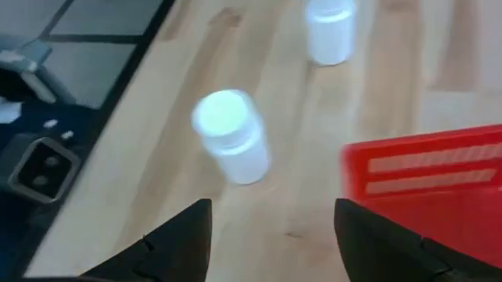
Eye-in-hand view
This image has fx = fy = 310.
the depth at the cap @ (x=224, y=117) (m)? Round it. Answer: I'd estimate 0.19m.
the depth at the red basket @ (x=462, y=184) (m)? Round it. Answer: I'd estimate 0.20m.
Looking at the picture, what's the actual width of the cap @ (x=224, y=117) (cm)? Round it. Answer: 4cm, roughly.
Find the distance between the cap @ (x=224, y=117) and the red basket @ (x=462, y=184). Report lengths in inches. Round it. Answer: Roughly 6in in a straight line.
